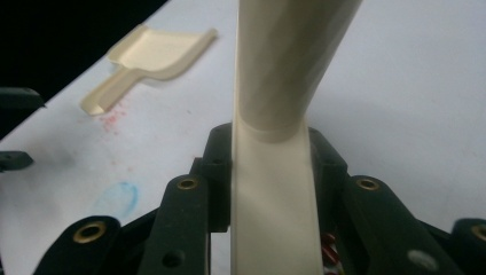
How long would the handle be if I held it up to a ruler? (Unit: cm) Number only.
=> 8.1
the handle, width
(Unit: cm) Number only.
=> 3.3
I'd like the distance from the camera to the handle. (Unit: cm) Number only.
=> 32.3
